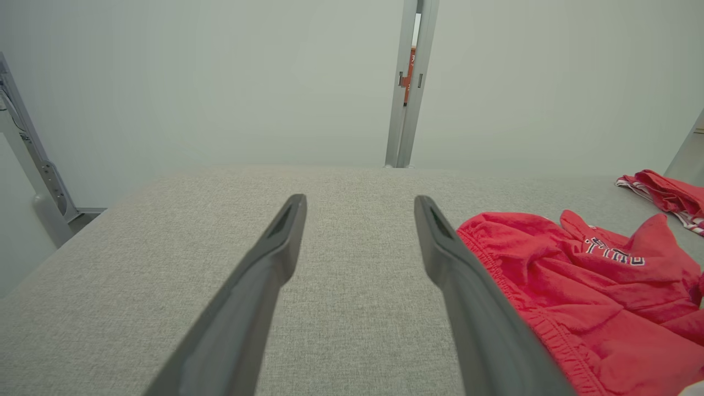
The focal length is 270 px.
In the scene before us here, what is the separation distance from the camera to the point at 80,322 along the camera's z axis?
20.3cm

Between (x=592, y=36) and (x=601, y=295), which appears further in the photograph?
(x=592, y=36)

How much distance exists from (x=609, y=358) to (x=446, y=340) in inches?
3.95

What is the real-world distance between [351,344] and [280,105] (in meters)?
0.635

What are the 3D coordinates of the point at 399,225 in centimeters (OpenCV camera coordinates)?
(5.7, 4.4, 32.2)

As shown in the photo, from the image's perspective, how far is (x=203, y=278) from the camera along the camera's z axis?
245 millimetres

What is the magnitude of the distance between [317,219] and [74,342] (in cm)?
23.1

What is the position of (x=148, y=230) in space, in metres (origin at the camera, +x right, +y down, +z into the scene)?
(-0.235, 0.048, 0.304)

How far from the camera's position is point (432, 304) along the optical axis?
0.232 meters

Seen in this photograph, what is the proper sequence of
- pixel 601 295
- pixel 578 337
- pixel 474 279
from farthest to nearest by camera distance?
pixel 601 295, pixel 578 337, pixel 474 279

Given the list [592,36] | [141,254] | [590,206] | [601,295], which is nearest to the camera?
[601,295]

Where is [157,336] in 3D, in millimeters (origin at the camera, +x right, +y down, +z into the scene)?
(-148, 113, 198)

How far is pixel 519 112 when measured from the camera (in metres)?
0.752

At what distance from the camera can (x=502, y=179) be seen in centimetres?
46.7

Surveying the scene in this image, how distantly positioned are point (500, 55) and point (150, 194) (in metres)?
0.816

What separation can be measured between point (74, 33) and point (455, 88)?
0.942 m

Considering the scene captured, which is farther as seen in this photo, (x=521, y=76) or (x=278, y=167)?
(x=521, y=76)

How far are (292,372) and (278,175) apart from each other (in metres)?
0.296

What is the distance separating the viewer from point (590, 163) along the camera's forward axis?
84.8cm

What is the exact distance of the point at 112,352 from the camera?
18.5 cm

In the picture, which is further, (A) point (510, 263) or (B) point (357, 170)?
(B) point (357, 170)

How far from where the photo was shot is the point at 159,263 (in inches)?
10.21

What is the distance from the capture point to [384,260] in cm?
27.3
